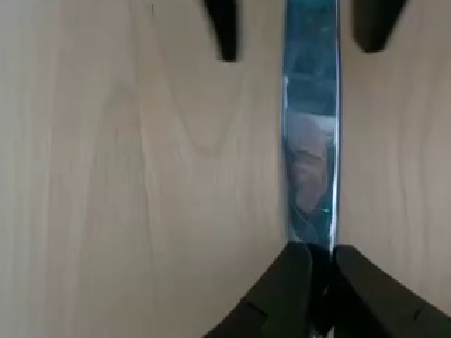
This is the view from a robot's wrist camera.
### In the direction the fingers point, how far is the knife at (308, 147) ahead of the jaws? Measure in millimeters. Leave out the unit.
10

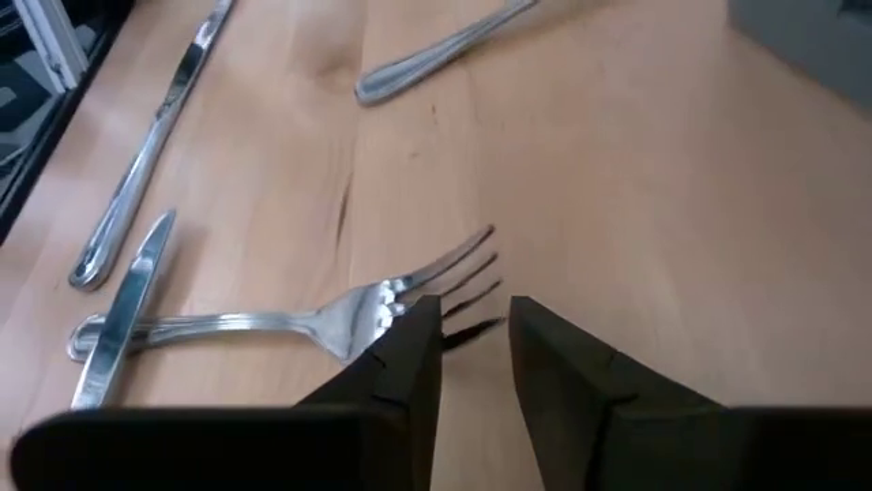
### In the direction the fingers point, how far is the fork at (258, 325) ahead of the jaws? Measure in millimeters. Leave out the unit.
36

